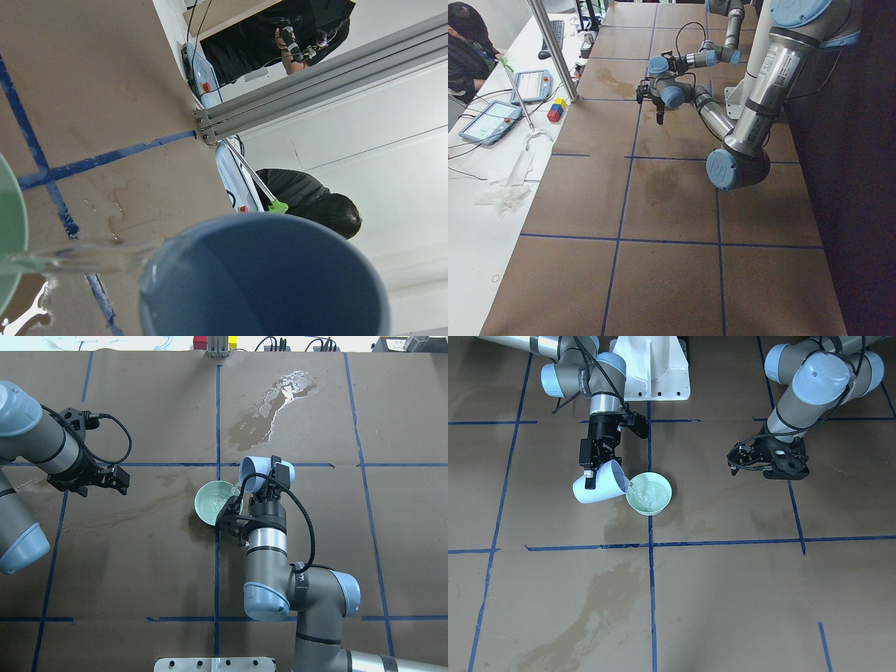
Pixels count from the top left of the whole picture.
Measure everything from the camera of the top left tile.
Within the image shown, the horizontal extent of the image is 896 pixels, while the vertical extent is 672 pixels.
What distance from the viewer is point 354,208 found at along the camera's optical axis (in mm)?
1378

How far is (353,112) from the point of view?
236.6cm

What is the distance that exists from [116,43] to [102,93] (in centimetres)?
10.7

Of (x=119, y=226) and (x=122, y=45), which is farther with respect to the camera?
(x=122, y=45)

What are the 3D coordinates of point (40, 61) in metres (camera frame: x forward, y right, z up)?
(0.284, -0.162, 0.093)

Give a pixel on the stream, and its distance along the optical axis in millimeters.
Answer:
(91,255), 265 millimeters

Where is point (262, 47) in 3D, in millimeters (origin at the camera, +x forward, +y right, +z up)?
(1536, 177, 568)

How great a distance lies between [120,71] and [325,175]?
2.268 metres

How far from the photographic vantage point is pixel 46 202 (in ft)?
0.792

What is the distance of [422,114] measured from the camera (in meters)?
2.270

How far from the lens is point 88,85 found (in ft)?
1.105

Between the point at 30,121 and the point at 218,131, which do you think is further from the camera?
the point at 218,131

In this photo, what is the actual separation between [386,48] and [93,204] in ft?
1.598

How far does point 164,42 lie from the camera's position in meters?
0.595

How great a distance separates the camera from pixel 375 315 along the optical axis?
166 mm

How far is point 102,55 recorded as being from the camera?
1.251 ft

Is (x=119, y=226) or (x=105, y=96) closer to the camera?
(x=119, y=226)

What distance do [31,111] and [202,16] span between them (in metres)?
1.047
